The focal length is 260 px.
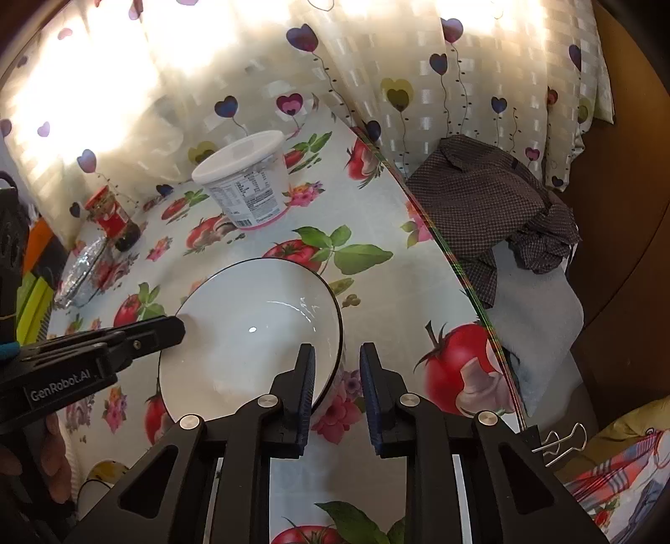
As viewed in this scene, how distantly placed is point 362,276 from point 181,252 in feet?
0.861

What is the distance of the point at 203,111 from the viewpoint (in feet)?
1.208

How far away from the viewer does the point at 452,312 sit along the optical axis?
17.0 cm

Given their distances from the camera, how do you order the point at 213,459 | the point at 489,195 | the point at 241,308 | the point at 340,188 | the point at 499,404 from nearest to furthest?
the point at 213,459, the point at 499,404, the point at 241,308, the point at 340,188, the point at 489,195

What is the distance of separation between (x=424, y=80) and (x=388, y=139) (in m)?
0.157

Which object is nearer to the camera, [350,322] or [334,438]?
[334,438]

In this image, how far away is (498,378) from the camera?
0.135 meters

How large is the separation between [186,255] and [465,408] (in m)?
0.350

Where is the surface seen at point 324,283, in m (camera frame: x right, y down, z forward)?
(-0.005, 0.000, 0.137)

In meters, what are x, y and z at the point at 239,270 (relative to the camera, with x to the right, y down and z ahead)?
(-0.063, -0.010, 0.164)

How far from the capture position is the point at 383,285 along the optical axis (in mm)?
204

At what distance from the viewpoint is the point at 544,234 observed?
0.360 metres

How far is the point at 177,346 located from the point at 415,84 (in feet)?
1.773

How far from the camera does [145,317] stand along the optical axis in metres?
0.254

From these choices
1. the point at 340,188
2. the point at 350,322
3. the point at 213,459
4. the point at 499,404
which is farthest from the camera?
the point at 340,188

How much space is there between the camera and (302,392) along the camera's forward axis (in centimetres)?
8.6

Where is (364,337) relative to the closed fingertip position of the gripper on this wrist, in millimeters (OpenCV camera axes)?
(21, 1, 52)

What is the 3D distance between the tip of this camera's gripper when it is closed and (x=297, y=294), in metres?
0.050

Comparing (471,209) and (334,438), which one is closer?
(334,438)

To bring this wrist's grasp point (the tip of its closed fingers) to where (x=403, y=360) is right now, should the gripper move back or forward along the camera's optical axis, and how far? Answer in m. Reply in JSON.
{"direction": "forward", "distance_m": 0.035}

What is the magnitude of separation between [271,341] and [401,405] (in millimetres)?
120

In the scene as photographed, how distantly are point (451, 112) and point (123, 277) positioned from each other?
70.6cm

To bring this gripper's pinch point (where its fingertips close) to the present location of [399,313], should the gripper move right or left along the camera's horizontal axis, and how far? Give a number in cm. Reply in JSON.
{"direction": "right", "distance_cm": 4.7}

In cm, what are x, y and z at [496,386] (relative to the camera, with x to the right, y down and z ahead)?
(10.5, 6.6, 13.4)

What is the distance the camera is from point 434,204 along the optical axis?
462 mm

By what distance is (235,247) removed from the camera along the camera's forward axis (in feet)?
0.933

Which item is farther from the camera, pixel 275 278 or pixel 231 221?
pixel 231 221
